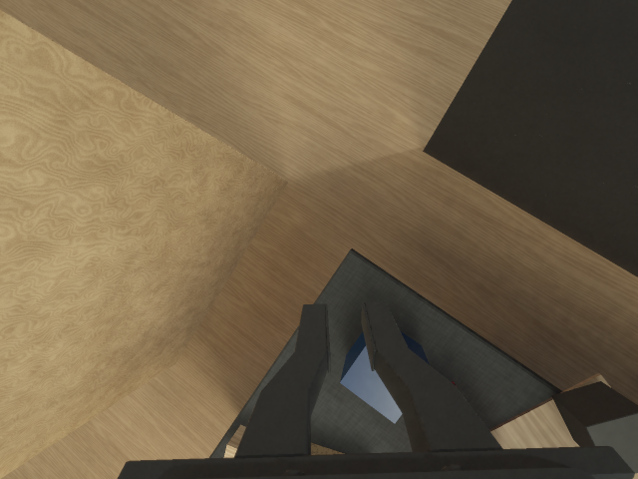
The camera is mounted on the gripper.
which nearer point x=425, y=458 or point x=203, y=418: point x=425, y=458
less depth (the block located at x=601, y=419 vs point x=315, y=77): the block located at x=601, y=419
depth to point x=86, y=183: 35.3 cm
distance camera to point x=490, y=26: 80.8 cm
depth at point x=385, y=268: 88.4 cm
distance between point x=425, y=458 and the block located at x=601, y=419: 21.9 cm
